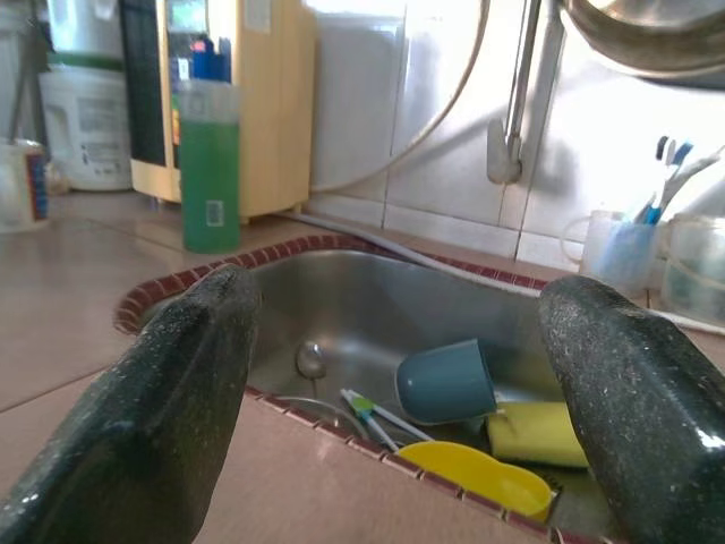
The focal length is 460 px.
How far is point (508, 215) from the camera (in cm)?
57.1
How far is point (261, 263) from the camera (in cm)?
50.5
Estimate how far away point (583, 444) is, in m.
0.082
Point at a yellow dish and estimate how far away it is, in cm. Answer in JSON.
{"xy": [512, 486], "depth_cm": 34.9}
